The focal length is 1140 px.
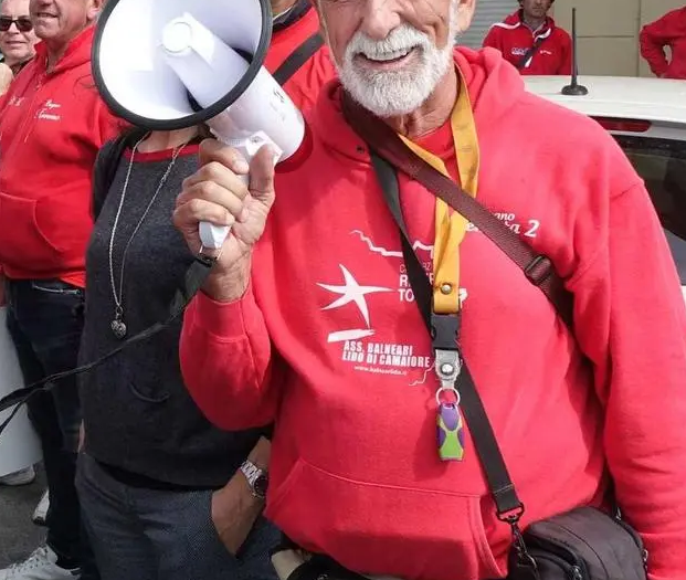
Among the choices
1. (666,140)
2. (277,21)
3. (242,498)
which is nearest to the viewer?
(242,498)

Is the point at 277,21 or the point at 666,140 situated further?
the point at 666,140

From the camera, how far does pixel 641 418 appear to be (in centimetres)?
163

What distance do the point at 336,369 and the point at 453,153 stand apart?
14.6 inches

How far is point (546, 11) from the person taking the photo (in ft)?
28.1

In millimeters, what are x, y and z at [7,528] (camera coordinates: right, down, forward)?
(-1320, 937, 4578)

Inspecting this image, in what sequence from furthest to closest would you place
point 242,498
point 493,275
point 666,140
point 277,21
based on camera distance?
point 666,140 > point 277,21 > point 242,498 > point 493,275

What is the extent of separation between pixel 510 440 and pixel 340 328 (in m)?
0.29

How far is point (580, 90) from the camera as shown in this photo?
3.34 metres

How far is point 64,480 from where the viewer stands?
3.86 meters

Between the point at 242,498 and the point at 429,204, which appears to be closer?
the point at 429,204

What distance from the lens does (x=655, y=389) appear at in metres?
1.64

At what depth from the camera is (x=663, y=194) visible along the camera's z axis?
10.2 feet

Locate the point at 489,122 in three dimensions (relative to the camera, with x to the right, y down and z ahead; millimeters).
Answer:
(222, -254, 1713)

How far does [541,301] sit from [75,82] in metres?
2.23

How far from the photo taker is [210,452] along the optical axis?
7.39 feet

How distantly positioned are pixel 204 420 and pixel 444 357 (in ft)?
2.57

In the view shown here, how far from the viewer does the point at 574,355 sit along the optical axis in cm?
169

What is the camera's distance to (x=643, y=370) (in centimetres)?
164

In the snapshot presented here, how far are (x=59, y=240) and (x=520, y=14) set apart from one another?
233 inches

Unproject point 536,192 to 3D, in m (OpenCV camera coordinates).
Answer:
(0.28, -0.14, 1.64)

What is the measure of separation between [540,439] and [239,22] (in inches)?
28.5

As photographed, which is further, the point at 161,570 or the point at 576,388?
the point at 161,570
